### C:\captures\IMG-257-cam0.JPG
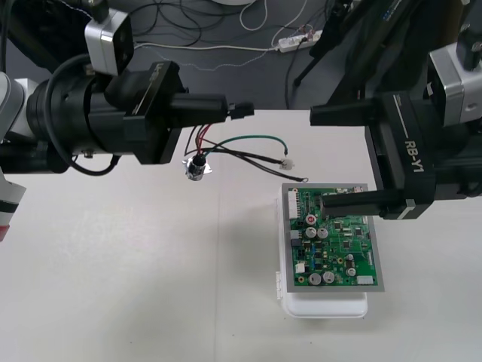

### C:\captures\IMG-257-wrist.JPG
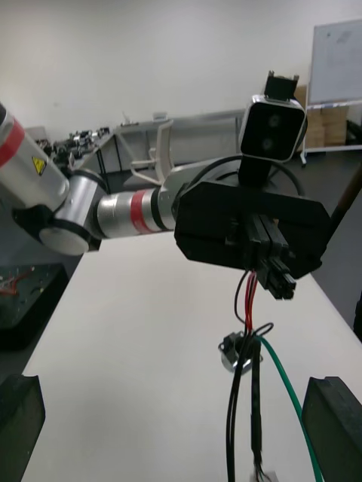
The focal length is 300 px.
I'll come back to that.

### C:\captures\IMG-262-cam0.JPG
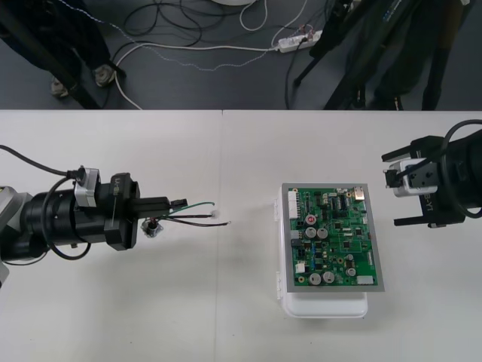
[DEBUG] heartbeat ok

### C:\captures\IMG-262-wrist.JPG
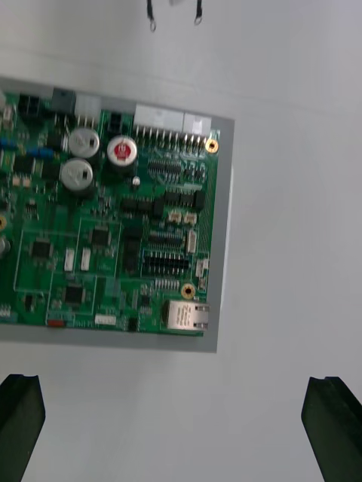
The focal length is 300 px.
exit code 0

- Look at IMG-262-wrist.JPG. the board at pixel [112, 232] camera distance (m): 0.19
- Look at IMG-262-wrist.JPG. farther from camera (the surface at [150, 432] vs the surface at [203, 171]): surface at [150, 432]
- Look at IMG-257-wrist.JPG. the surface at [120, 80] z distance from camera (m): 4.53
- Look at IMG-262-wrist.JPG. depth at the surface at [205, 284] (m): 0.19
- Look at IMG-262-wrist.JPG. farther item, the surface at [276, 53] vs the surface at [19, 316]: surface at [276, 53]
